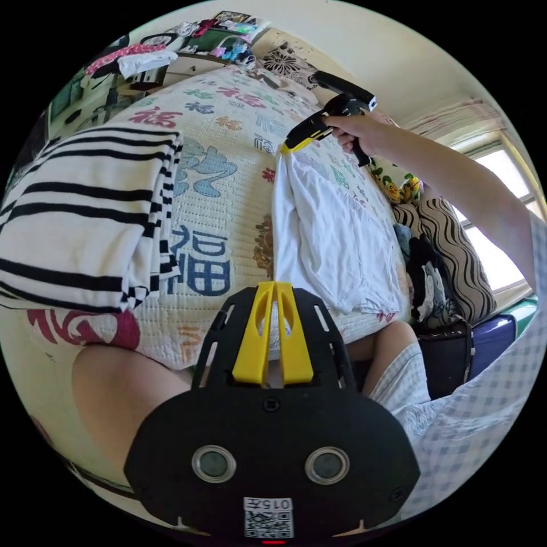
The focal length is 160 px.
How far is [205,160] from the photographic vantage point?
0.229 metres

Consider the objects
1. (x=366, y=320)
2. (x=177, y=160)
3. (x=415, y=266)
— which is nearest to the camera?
(x=177, y=160)

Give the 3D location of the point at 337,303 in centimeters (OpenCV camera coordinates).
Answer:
(12.5, 4.8, 30.9)

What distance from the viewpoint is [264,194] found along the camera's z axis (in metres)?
0.283

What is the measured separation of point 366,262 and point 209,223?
17.46 inches

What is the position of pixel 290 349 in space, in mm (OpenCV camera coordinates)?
(7, 33, 72)

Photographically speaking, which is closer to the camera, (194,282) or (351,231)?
(194,282)

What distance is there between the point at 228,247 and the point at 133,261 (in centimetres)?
12.9

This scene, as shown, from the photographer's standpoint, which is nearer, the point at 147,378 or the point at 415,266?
the point at 147,378

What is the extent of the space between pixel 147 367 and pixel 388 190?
171.8 cm

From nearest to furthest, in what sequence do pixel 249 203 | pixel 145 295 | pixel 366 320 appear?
1. pixel 145 295
2. pixel 249 203
3. pixel 366 320

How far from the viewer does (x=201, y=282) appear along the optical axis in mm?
178

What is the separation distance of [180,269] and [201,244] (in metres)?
0.045

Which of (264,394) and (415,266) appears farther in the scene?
(415,266)

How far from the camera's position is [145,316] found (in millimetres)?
134

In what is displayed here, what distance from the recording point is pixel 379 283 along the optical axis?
1.536 ft

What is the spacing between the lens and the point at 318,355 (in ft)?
0.225

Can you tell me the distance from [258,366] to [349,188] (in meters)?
0.711

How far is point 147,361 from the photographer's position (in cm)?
13.0

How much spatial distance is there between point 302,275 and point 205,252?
0.541ft

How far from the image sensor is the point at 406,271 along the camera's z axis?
85.1cm

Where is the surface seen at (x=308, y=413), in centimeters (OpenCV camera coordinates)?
(1.1, 4.5, 4.3)

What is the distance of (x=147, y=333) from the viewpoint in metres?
0.134
